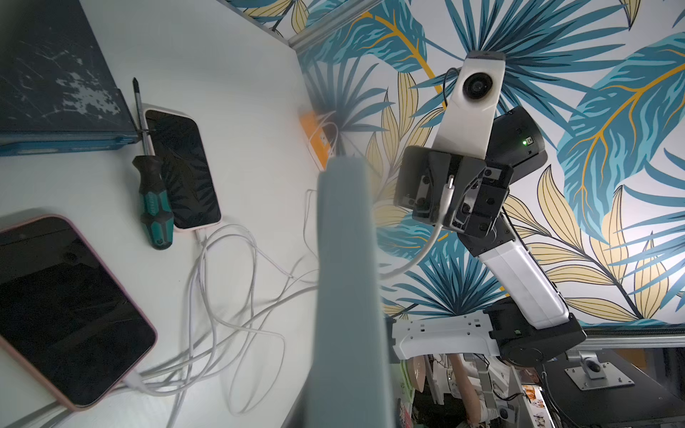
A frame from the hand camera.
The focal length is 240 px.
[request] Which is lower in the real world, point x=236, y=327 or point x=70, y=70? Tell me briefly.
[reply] Of point x=236, y=327 and point x=70, y=70, point x=236, y=327 is lower.
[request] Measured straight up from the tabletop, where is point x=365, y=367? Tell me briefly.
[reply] Point x=365, y=367 is 0.292 m above the tabletop.
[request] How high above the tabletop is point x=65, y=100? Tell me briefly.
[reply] Point x=65, y=100 is 0.043 m above the tabletop.
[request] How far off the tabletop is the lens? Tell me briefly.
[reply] The camera is 0.316 m above the tabletop.
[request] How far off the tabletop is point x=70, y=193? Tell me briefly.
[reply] Relative to the tabletop, the height of point x=70, y=193 is 0.000 m.
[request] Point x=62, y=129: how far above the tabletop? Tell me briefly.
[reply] Measured up from the tabletop, point x=62, y=129 is at 0.042 m.
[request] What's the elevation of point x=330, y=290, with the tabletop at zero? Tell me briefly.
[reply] Measured up from the tabletop, point x=330, y=290 is at 0.284 m.
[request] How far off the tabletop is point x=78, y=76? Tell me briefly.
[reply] Measured up from the tabletop, point x=78, y=76 is at 0.043 m.
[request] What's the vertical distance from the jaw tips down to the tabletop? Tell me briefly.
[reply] The tool tip's height over the tabletop is 0.265 m.
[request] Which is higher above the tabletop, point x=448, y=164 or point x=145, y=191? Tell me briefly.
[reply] Of point x=448, y=164 and point x=145, y=191, point x=448, y=164 is higher.
